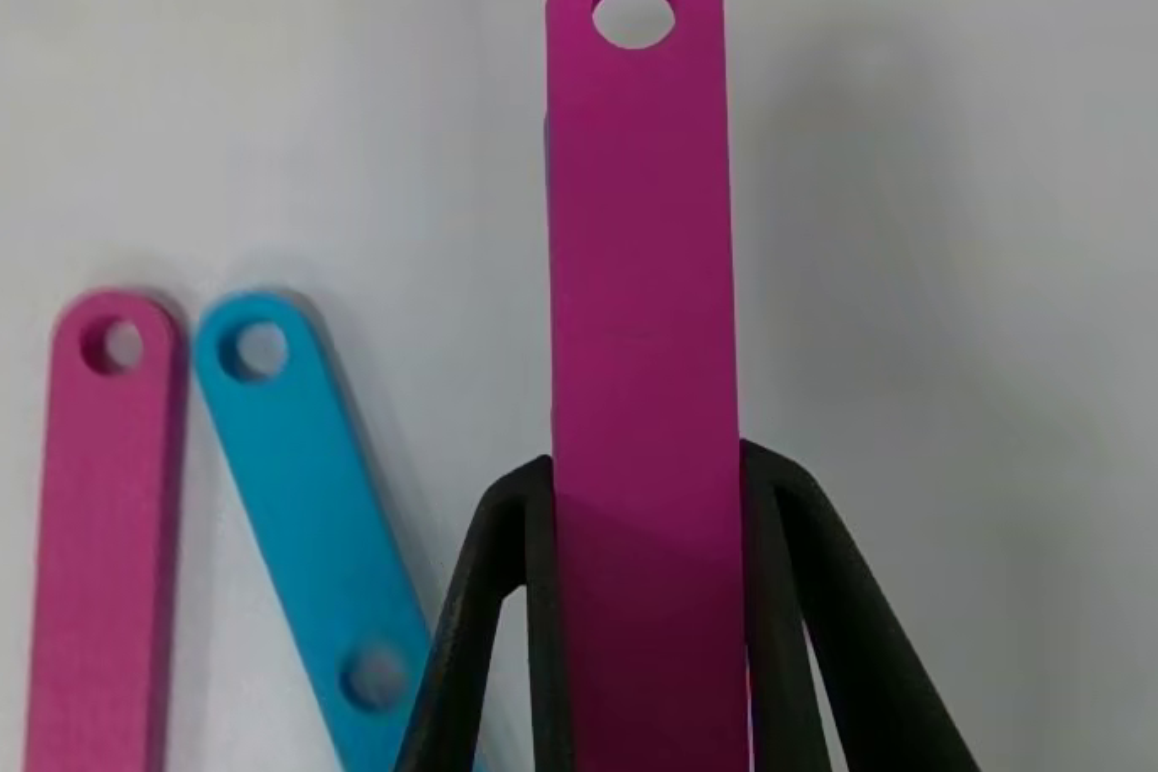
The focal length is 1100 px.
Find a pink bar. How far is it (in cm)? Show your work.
Position in the image: (637, 132)
Edge pixels: (556, 480), (738, 474)
Apparent size = √((738 − 556)² + (480 − 474)²) = 182 px
Physical size ≈ 2.0 cm
Depth = focal length × physical size / apparent size = 1100 × 2.0 / 182 = 12.1 cm
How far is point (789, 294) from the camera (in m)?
0.16
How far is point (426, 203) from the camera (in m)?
0.17
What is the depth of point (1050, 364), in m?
0.16
